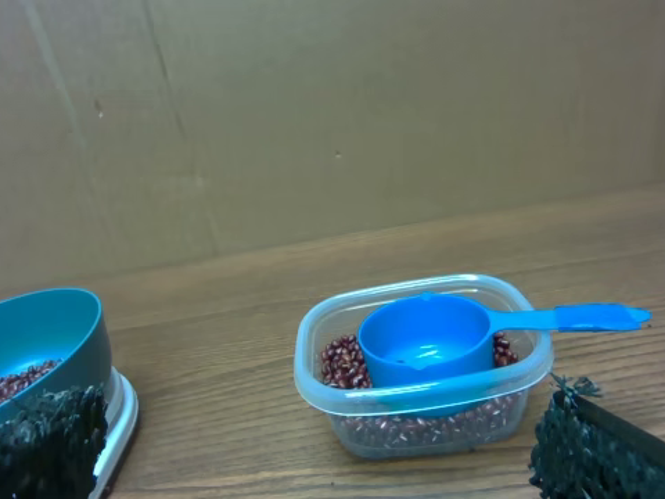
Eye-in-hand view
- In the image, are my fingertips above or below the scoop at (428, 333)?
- Below
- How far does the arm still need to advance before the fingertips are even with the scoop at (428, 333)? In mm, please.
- 206 millimeters
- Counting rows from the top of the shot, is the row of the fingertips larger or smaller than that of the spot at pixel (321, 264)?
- Larger
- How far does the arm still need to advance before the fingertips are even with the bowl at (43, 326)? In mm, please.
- 252 millimeters
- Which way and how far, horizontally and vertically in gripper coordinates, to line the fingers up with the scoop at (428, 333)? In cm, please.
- Right: 7.4 centimeters and down: 12.5 centimeters
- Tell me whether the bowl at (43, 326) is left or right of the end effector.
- Left
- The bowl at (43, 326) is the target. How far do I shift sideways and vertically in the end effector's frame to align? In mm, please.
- Left: 249 millimeters and down: 153 millimeters
